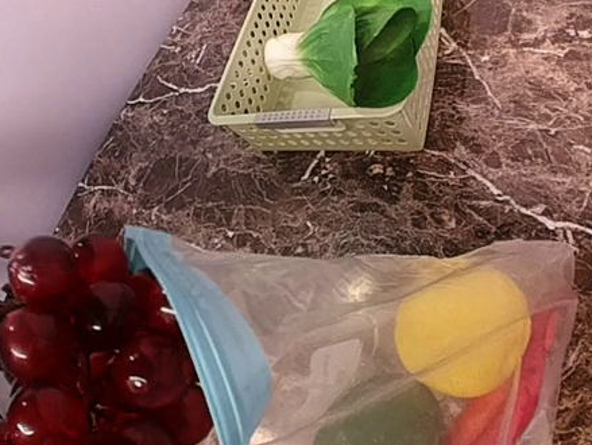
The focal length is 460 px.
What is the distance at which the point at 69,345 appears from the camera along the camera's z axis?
11.1 cm

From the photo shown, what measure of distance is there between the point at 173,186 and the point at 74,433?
0.496 meters

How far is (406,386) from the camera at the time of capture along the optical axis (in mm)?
232

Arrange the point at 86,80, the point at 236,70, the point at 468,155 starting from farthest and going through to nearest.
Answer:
the point at 86,80 → the point at 236,70 → the point at 468,155

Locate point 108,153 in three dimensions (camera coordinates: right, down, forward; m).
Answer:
(-0.297, -0.113, 0.689)

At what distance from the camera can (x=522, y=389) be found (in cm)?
23.1

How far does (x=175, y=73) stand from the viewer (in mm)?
681

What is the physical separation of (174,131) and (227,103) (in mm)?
178

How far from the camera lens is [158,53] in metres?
0.741

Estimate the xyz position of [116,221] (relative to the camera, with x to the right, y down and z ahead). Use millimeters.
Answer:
(-247, -2, 604)

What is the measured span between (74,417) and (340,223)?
34.7cm

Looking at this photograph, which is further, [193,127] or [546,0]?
[193,127]

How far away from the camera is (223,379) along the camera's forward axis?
89mm

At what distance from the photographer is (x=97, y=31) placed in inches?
27.33

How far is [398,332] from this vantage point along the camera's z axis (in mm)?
241

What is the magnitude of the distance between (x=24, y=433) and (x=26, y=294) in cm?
4.3

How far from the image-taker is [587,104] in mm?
346

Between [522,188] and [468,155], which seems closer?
[522,188]

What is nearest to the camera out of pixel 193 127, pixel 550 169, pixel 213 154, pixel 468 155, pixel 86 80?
pixel 550 169

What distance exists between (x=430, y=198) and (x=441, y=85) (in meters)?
0.122

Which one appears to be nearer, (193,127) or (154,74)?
(193,127)

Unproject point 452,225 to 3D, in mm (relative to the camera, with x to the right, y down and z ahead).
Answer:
(131, 2, 372)

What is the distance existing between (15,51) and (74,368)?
2.244ft
